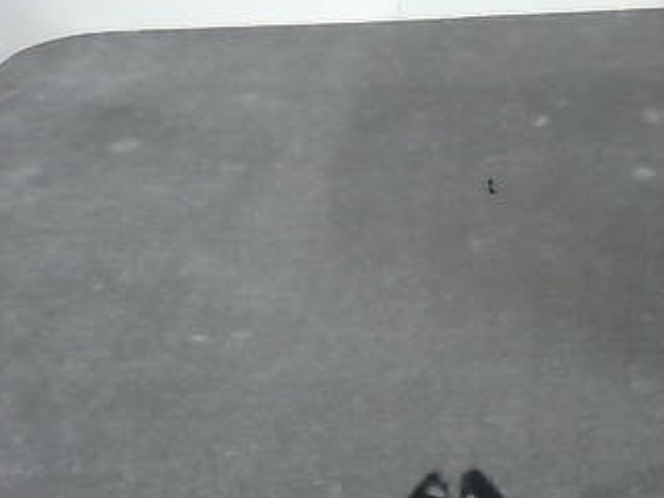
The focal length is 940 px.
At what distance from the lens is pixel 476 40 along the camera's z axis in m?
0.645

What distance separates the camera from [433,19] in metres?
0.690

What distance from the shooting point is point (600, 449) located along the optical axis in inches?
11.45

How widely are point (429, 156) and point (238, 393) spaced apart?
20.2 cm

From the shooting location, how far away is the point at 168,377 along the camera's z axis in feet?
1.176

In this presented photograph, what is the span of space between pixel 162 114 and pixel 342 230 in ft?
0.650

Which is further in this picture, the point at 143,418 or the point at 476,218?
the point at 476,218

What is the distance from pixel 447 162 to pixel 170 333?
179 millimetres

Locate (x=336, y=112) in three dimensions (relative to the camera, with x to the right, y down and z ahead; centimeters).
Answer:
(0.3, -8.1, 56.2)

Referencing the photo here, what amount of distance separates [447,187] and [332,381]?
0.156m

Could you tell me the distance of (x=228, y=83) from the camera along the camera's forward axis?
0.625 meters

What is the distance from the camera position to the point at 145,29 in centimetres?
73.1

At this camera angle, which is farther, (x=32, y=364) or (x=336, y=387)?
(x=32, y=364)

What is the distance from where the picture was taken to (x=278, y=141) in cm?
53.6

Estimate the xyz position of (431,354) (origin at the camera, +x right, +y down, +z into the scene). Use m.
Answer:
(0.037, 0.039, 0.347)

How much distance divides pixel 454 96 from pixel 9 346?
0.295 m

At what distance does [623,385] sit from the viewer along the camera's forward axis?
316 millimetres

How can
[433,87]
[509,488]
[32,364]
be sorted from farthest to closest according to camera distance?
[433,87]
[32,364]
[509,488]

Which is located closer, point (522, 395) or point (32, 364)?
point (522, 395)

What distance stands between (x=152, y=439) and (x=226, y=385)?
3.3 cm

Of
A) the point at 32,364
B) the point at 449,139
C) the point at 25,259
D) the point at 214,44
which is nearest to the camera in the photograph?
the point at 32,364

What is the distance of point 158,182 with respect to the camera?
505 mm

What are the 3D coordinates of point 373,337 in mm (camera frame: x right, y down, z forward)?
(16, 34, 362)
